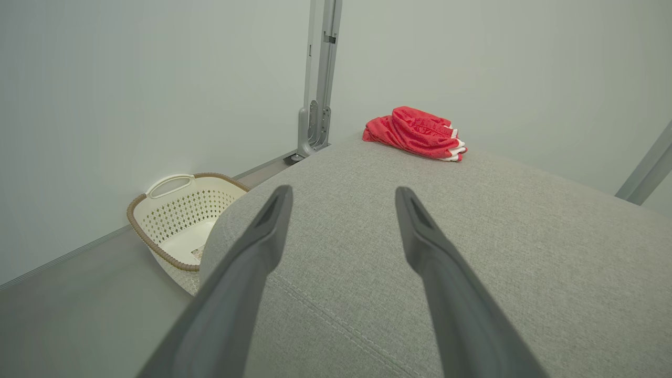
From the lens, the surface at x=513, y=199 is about 35.8 cm away.
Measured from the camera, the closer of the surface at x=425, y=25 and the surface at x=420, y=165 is the surface at x=420, y=165.
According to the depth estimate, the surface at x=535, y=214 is 33.3 cm from the camera.
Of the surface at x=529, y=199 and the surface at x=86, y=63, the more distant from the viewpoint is the surface at x=86, y=63.
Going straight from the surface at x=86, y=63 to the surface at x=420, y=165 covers 61.6 cm.
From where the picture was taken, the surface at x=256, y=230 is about 8.1 cm away.
